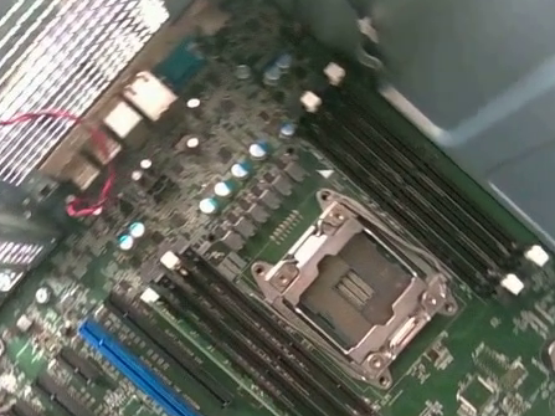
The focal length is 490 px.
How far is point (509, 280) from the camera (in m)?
0.26
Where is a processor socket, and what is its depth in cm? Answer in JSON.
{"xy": [360, 288], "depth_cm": 27.8}
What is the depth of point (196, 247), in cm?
27.9
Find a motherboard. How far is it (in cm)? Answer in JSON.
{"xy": [288, 273], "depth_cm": 27.1}
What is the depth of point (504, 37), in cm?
17.9
